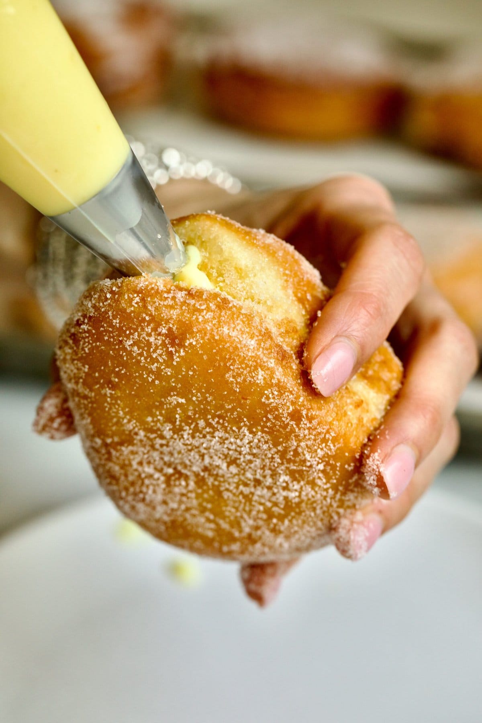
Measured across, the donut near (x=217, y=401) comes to 78 millimetres.
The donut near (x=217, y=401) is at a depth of 219 millimetres.
